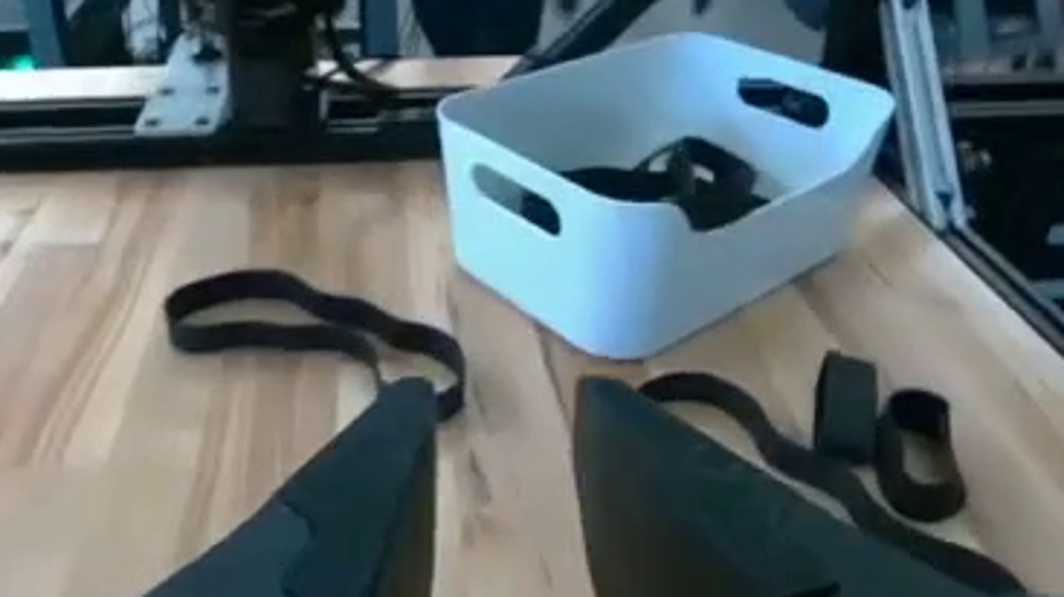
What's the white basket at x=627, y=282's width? approximately 214 millimetres
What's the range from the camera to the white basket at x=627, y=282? approximately 381 millimetres
